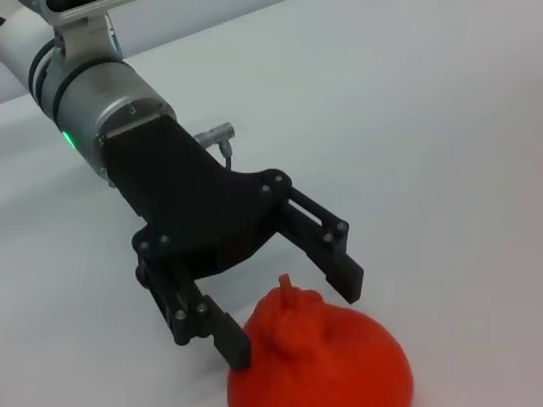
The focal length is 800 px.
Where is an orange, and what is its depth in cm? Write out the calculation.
Pixel: (333, 383)
Opposite edges: (251, 361), (408, 361)
Span in the image = 408 - 251 = 157 px
Physical span ~ 7.2 cm
Depth = focal length * physical span / span in the image = 800 * 7.2 / 157 = 36.7 cm
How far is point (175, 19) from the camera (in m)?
0.909
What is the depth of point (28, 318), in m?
0.520
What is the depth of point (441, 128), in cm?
58.7
